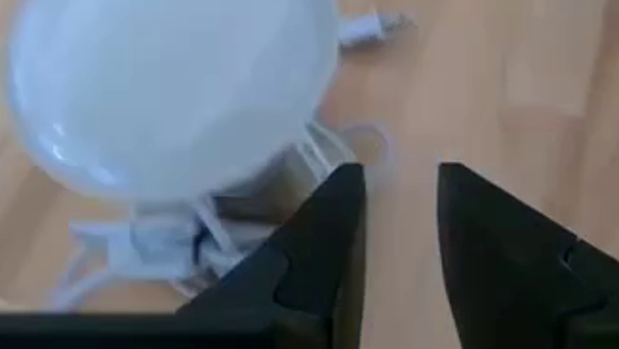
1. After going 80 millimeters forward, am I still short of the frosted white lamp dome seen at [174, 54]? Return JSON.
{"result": false}
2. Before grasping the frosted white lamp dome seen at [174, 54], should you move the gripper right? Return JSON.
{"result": false}
